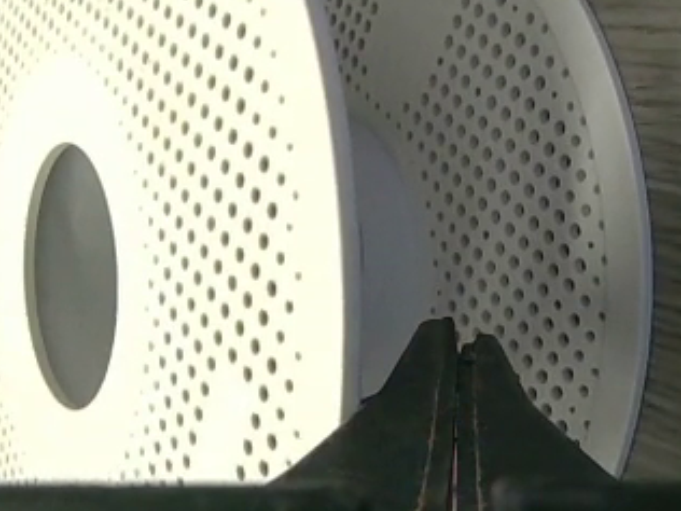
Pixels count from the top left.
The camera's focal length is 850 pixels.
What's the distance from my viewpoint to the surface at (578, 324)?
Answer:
about 155mm
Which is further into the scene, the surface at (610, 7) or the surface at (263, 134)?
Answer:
the surface at (610, 7)
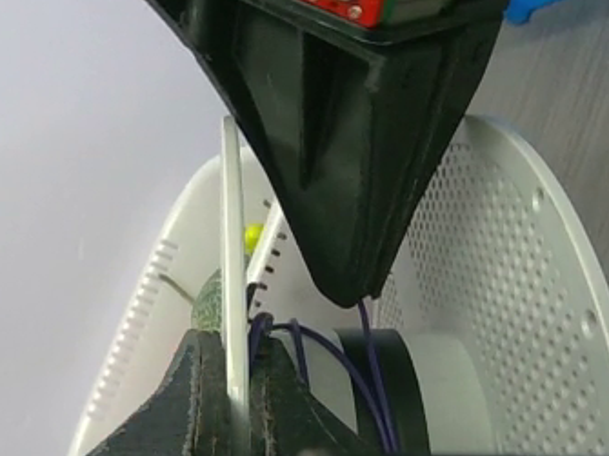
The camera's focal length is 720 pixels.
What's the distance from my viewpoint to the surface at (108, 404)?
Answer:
about 649mm
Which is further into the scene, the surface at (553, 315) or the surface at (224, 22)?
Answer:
the surface at (224, 22)
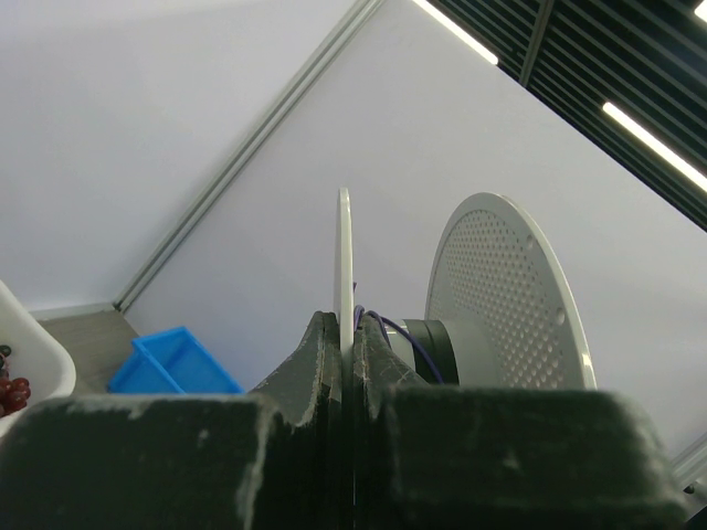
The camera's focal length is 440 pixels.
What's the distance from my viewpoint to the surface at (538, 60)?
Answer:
about 3237mm
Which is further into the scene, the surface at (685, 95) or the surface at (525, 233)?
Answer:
the surface at (685, 95)
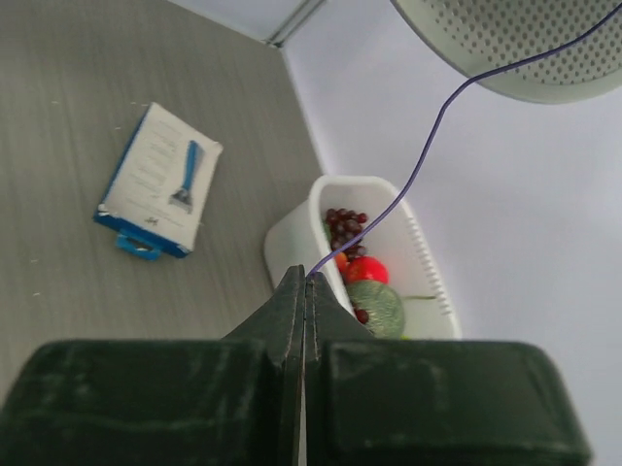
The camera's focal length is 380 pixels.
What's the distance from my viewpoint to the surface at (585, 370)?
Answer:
about 547mm
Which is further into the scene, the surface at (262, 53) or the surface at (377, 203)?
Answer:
the surface at (262, 53)
